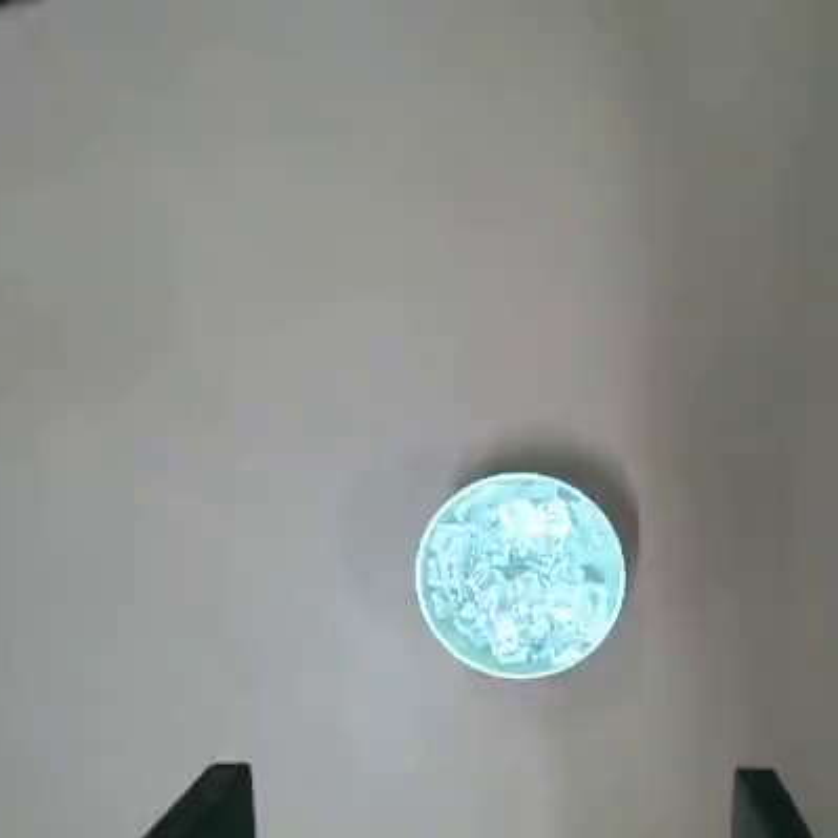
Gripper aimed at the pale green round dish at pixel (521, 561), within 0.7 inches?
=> no
